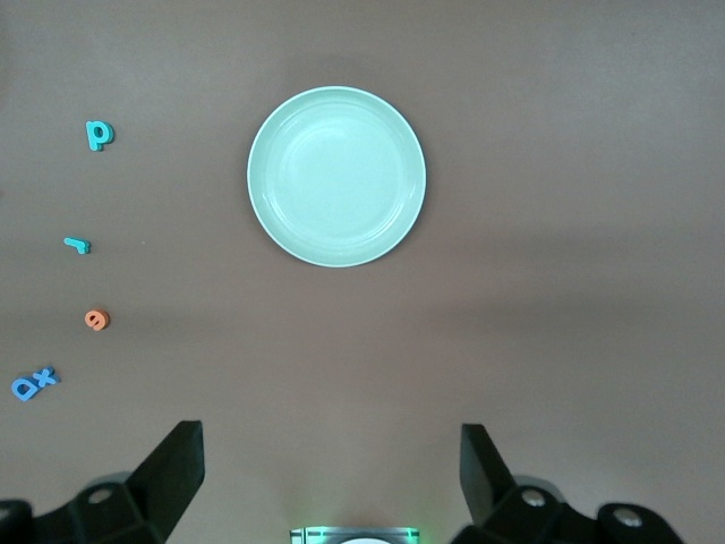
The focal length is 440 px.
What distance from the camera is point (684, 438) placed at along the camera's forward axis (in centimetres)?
61.2

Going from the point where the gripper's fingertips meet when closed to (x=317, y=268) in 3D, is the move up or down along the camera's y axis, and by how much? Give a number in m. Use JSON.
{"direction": "up", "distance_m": 0.067}

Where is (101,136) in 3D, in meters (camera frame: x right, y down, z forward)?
(-0.302, -0.157, 0.497)

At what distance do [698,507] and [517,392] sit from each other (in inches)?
13.63

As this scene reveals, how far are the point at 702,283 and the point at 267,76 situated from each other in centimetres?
58.4

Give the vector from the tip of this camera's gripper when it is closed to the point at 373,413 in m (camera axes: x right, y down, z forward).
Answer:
(0.022, 0.132, 0.438)

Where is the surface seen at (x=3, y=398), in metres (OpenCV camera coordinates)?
(-0.498, 0.172, 0.599)

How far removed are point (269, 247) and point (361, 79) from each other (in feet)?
0.73

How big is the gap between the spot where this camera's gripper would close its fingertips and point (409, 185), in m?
0.38

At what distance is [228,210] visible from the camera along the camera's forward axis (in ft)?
1.72

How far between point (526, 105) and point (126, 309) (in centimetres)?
54.6

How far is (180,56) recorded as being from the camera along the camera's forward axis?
475 mm

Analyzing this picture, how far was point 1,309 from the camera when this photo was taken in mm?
561

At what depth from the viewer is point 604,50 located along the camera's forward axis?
47.2 centimetres

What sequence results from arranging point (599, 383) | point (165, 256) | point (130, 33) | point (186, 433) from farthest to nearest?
point (599, 383) > point (165, 256) > point (130, 33) > point (186, 433)

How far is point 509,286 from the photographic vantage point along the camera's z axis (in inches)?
21.60

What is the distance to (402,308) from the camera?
1.829ft

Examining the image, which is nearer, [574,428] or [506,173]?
[506,173]

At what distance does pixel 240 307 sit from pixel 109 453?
1.013 ft

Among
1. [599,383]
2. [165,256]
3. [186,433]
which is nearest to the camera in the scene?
[186,433]

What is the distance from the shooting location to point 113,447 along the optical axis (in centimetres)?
62.2

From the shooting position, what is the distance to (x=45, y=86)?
0.48 m

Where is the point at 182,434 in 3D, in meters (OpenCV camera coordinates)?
(-0.057, 0.050, 0.136)

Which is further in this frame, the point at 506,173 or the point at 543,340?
the point at 543,340

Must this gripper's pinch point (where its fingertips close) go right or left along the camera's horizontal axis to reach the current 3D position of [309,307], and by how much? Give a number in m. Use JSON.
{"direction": "left", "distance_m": 0.060}

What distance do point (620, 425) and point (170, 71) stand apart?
2.389ft

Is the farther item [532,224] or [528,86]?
[532,224]
